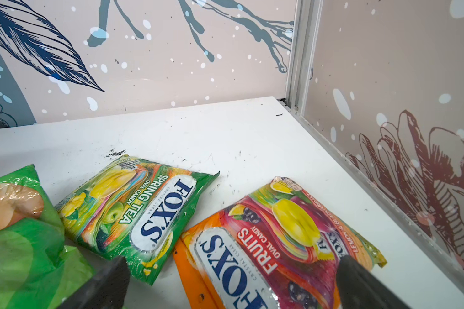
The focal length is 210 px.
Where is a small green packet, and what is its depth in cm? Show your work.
Pixel: (125, 215)
Opposite edges: (99, 254), (154, 162)
Apparent span = sqrt((154 - 99)^2 + (254 - 162)^2) = 107 px
Real span ≈ 11.6 cm
Depth = focal length * real span / apparent span = 210 * 11.6 / 107 = 22.8 cm
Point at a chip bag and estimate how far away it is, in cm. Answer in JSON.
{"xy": [257, 259], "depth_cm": 17.7}
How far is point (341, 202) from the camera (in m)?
0.262
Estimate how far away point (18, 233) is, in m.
0.175
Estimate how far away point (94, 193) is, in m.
0.235
